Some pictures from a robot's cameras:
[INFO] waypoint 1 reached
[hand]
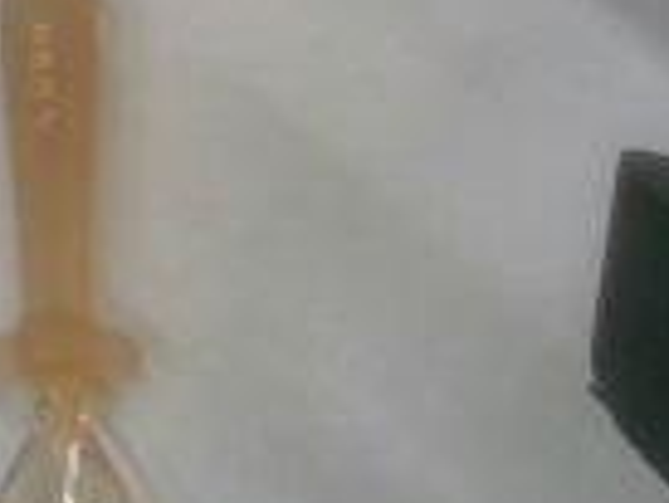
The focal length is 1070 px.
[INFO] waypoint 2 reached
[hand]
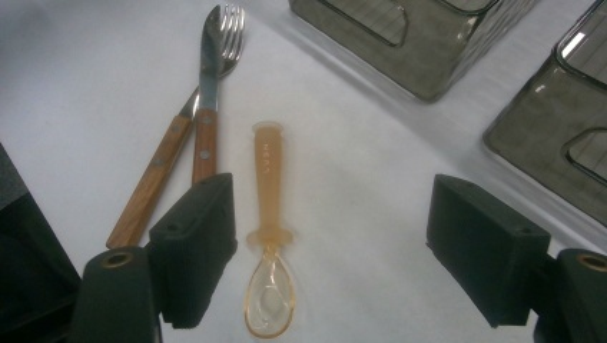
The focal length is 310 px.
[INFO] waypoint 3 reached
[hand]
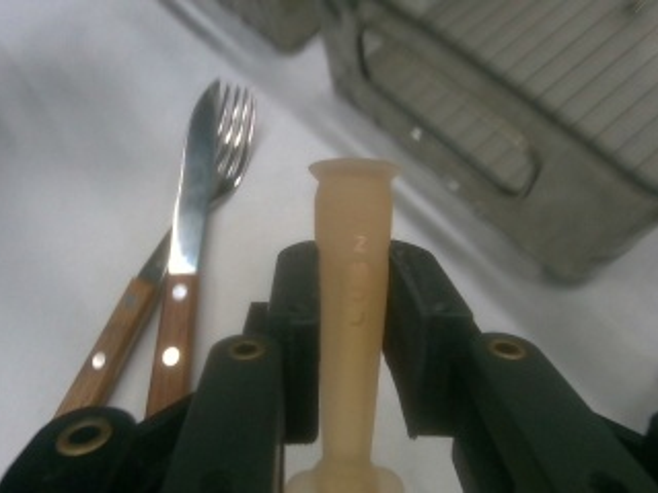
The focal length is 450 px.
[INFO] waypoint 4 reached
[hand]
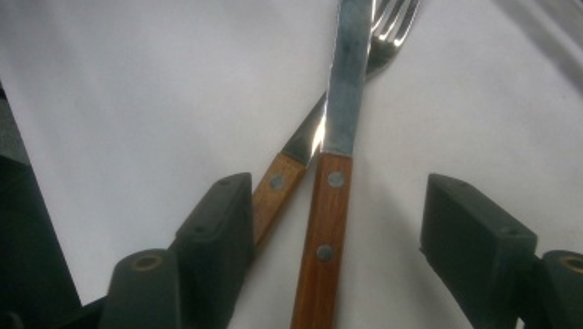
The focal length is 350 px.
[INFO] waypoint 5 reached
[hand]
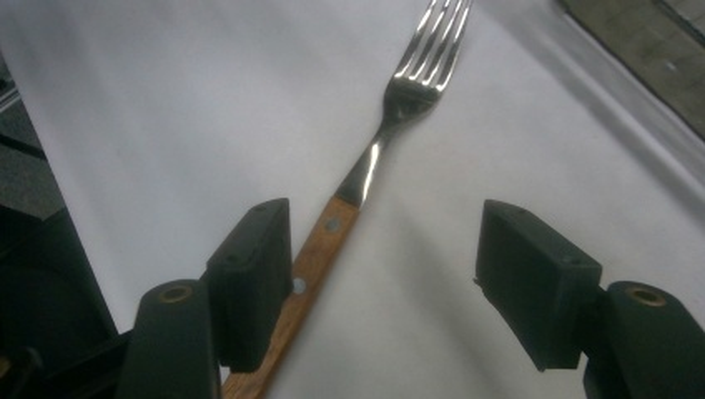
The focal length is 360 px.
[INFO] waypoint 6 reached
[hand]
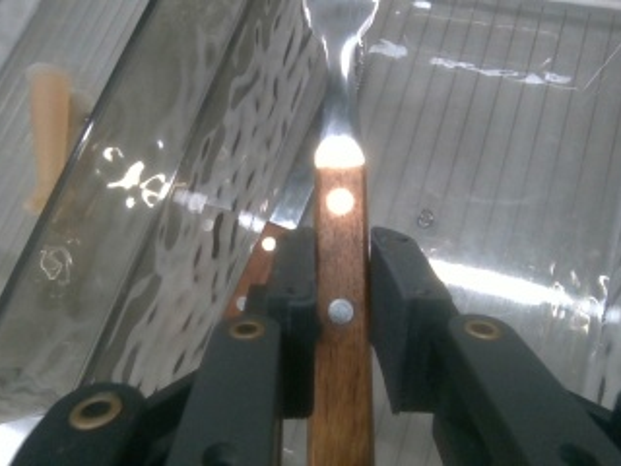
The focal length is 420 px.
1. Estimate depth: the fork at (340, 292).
0.087 m
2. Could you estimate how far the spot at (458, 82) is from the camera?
0.203 m
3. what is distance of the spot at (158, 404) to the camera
0.063 m
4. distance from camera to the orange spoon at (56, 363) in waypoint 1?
0.171 m
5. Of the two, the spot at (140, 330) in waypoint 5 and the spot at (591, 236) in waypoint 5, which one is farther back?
The spot at (591, 236) in waypoint 5
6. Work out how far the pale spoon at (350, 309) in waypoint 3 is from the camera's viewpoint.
0.080 m
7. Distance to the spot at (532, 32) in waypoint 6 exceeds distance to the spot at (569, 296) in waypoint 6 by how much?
0.034 m
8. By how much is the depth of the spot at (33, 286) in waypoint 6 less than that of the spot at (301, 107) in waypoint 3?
0.100 m
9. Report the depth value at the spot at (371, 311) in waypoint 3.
0.080 m
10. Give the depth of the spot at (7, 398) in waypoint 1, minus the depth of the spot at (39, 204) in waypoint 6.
-0.032 m
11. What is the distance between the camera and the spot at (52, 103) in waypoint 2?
0.252 m
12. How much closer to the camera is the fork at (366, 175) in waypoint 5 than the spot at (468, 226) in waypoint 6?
0.035 m
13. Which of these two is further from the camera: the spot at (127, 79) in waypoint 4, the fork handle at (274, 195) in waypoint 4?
The spot at (127, 79) in waypoint 4
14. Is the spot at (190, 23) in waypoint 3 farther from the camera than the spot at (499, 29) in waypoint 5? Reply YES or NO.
YES
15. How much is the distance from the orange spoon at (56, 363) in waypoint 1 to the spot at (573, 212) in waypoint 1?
0.093 m
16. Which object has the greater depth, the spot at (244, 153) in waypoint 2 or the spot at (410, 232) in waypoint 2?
The spot at (244, 153) in waypoint 2
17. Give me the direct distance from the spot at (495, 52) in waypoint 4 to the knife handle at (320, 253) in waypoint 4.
0.105 m
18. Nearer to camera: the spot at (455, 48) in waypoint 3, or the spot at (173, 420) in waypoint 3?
The spot at (173, 420) in waypoint 3
